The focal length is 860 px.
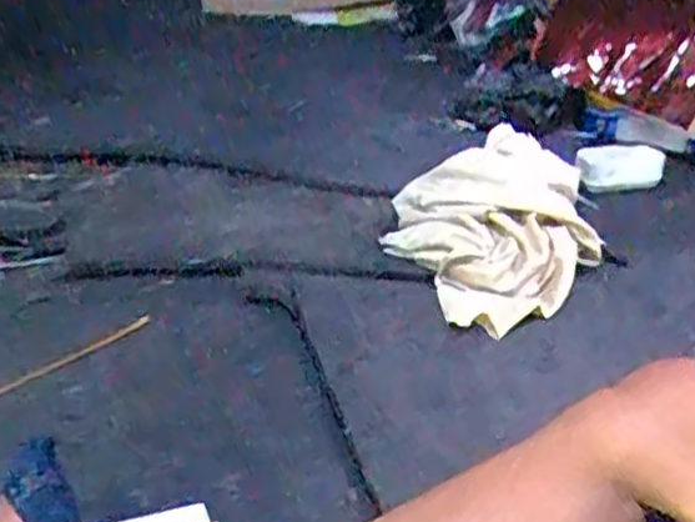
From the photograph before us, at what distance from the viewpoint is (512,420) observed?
0.922m

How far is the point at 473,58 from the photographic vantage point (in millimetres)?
1834

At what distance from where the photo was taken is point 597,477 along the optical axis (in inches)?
19.72

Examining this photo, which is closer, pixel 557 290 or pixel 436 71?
pixel 557 290

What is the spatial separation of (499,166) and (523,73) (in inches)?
16.07

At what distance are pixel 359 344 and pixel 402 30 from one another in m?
1.214

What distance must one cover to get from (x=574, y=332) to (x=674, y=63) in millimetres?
602

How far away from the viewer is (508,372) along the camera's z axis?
92.6 cm

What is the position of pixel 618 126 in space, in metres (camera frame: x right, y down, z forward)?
(0.452, -0.224, 1.425)

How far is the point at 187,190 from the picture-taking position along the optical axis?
34.03 inches

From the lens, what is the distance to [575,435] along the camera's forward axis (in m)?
0.517

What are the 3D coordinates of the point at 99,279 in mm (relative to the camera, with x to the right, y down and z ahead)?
(-234, 17, 823)

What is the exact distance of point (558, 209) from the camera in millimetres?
1048

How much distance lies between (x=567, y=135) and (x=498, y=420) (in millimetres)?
633

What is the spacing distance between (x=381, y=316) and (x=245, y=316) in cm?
15.3

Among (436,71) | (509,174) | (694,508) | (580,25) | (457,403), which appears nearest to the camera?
(694,508)

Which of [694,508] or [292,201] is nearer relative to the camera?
[694,508]

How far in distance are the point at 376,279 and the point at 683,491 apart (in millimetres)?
520

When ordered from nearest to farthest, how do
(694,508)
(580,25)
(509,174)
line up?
(694,508), (509,174), (580,25)

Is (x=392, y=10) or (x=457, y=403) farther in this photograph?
(x=392, y=10)

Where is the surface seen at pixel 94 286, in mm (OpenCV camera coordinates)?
(-239, 25, 826)

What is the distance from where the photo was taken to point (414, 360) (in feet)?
2.915

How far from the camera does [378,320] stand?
0.906 m
